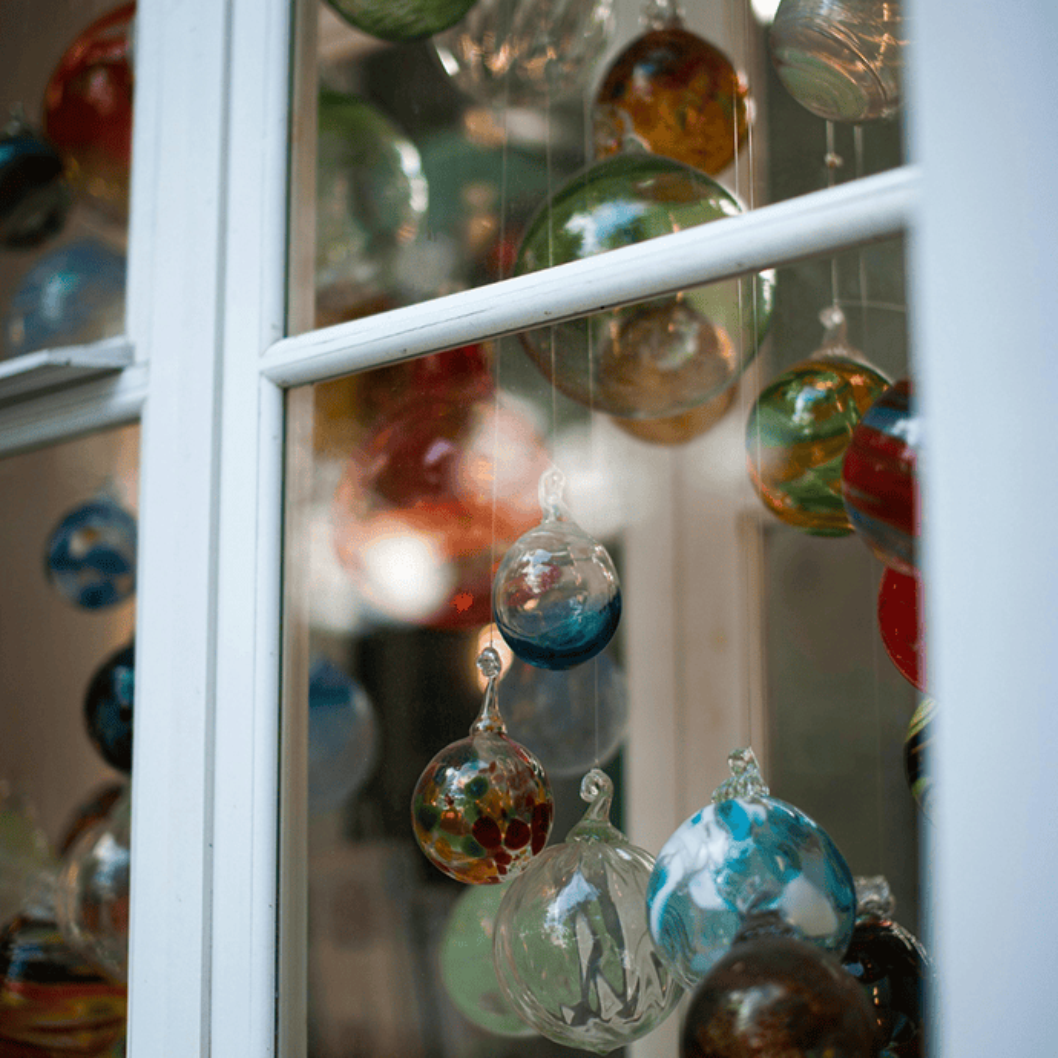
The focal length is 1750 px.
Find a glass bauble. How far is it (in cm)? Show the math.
Pixel: (583, 939)
Endpoints: (586, 776), (589, 1049)
Apparent size = √((589 − 586)² + (1049 − 776)²) = 273 px
True size ≈ 11.5 cm
Depth = focal length × true size / apparent size = 1750 × 11.5 / 273 = 73.7 cm
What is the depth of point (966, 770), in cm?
59.7
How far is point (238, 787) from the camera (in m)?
0.83
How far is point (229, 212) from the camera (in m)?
0.88
